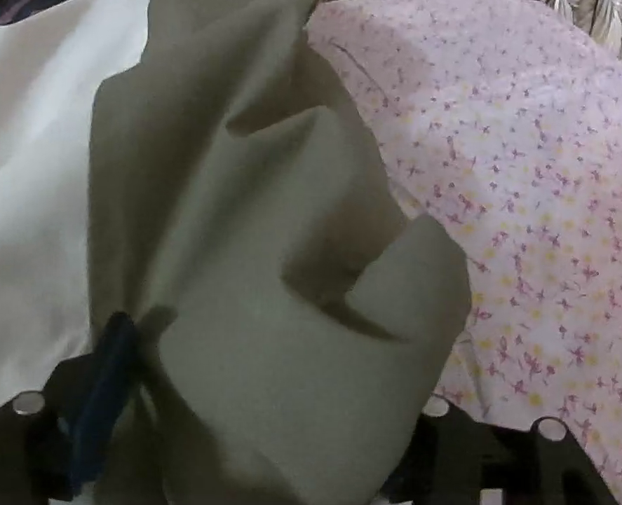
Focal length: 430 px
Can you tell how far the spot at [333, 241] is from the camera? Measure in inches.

Roughly 4.1 in.

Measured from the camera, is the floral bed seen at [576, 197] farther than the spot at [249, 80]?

Yes

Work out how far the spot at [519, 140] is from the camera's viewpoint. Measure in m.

Close to 0.183 m.

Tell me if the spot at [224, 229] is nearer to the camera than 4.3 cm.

No

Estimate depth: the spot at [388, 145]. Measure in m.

It's roughly 0.182 m from the lens.

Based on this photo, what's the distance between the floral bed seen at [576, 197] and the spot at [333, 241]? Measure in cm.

Somewhere around 12.7 cm.

